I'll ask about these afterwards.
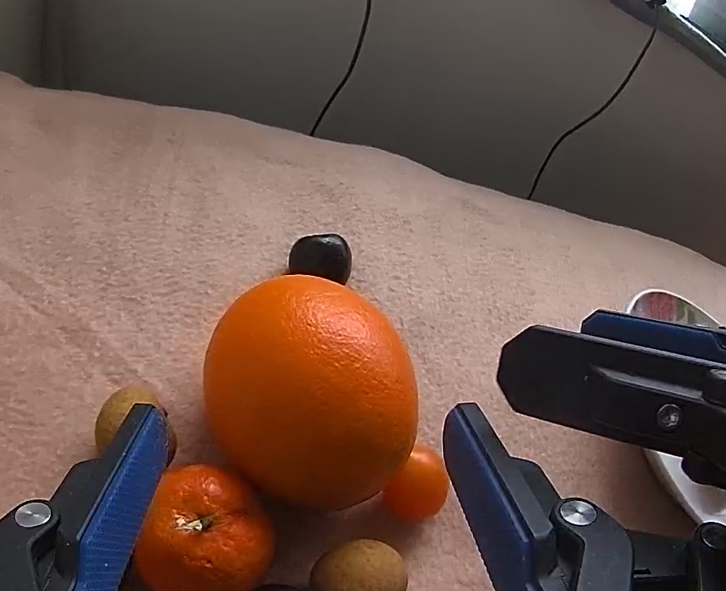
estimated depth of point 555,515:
7.8 centimetres
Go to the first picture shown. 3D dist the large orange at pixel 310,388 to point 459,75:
37.8 centimetres
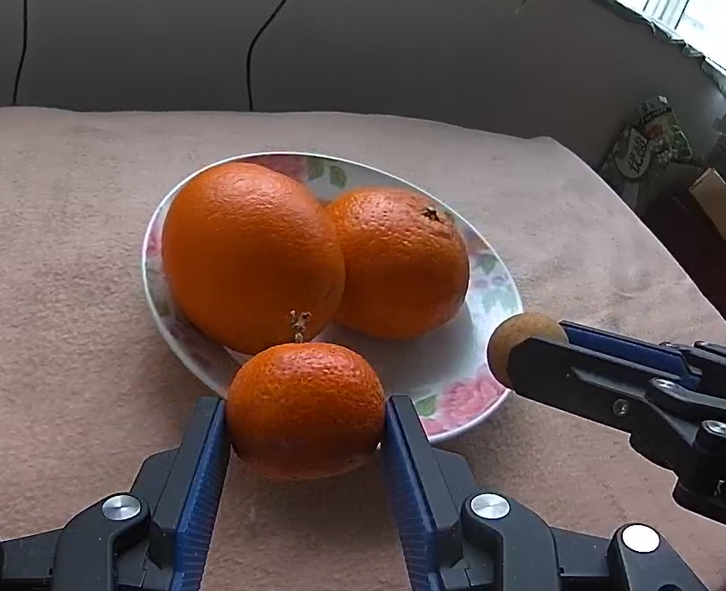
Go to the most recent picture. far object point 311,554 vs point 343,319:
Point 343,319
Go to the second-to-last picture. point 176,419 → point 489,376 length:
13.7 centimetres
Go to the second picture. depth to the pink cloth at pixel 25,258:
20.5 centimetres
